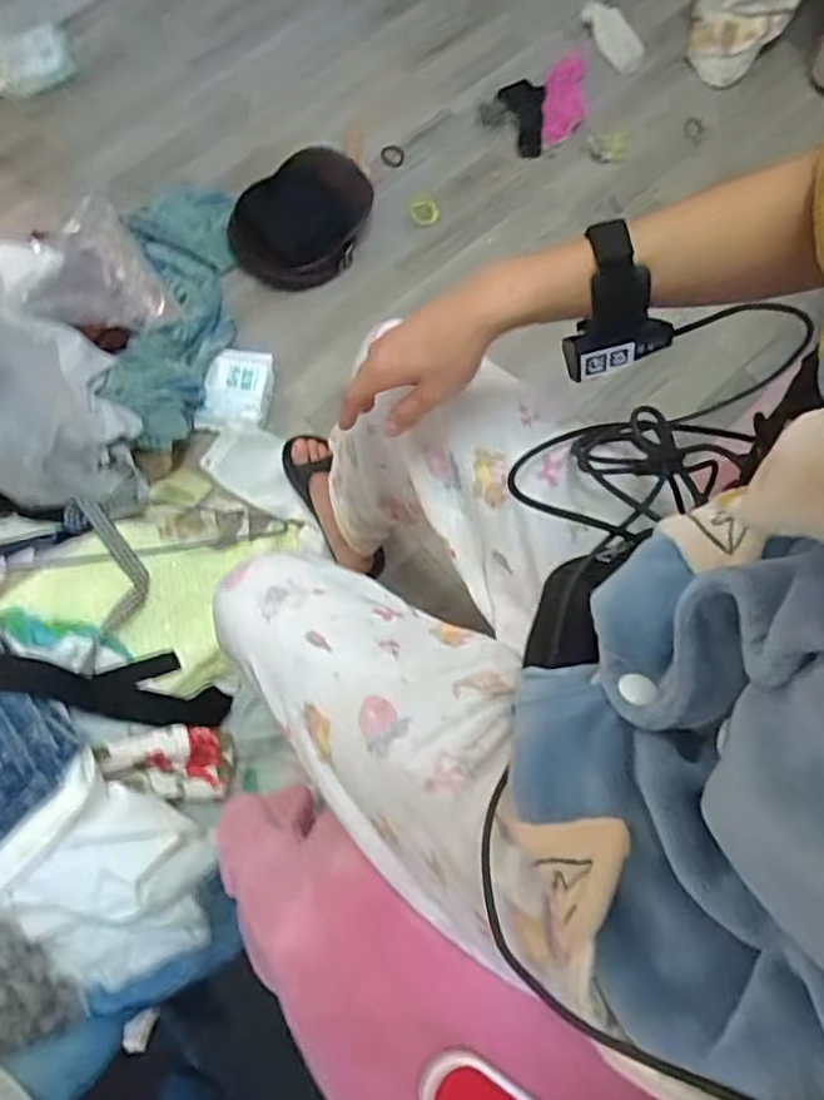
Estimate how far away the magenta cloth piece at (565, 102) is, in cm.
130.5
